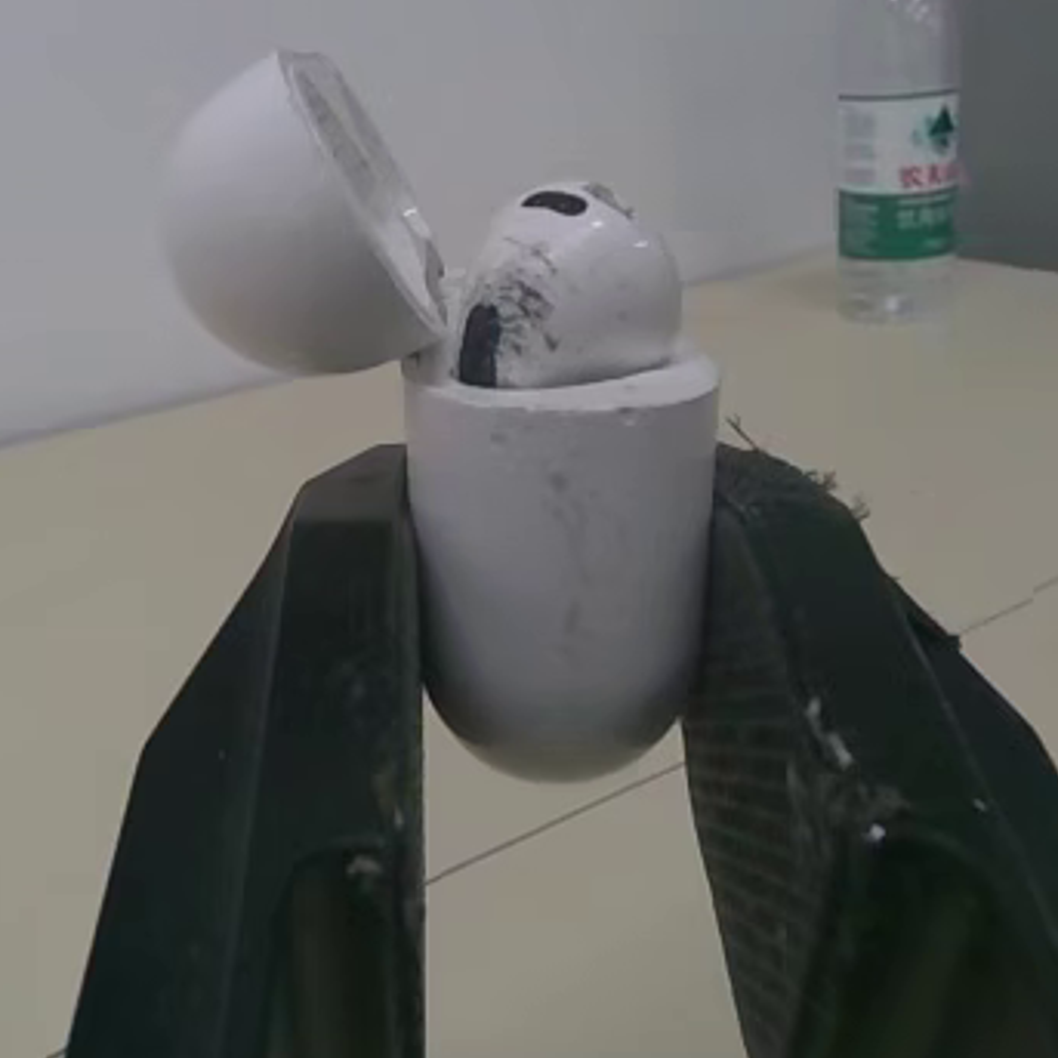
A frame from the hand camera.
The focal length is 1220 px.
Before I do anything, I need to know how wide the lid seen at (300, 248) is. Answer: 0.015 m
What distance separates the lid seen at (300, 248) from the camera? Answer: 0.071 m
